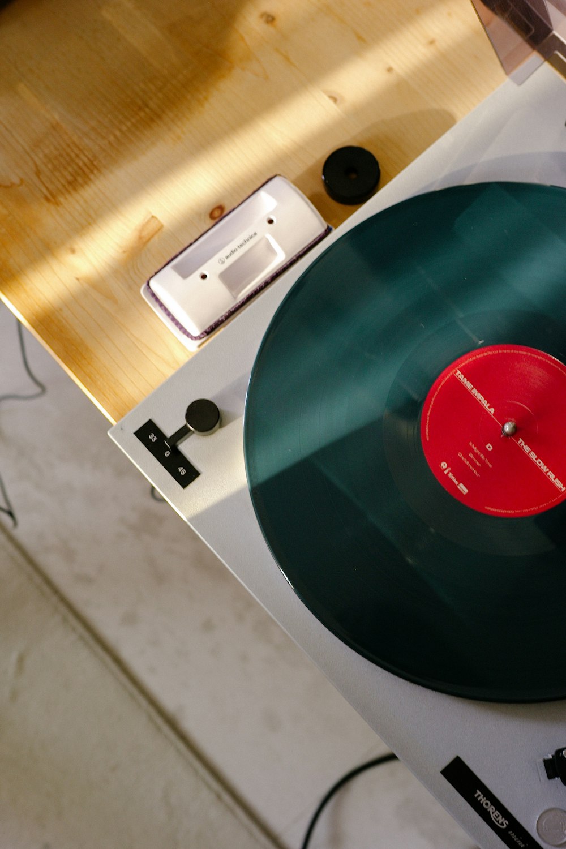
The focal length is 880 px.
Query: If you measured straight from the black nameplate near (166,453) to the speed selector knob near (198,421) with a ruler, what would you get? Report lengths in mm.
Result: Straight line: 28 mm.
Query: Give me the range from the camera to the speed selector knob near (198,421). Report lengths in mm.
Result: Approximately 509 mm.
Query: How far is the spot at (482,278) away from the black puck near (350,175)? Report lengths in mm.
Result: My estimate is 128 mm.
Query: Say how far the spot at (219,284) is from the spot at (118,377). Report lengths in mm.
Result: I get 89 mm.
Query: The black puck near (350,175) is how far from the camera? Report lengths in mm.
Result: Somewhere near 576 mm.
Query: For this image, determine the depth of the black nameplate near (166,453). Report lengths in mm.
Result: Estimated at 518 mm.
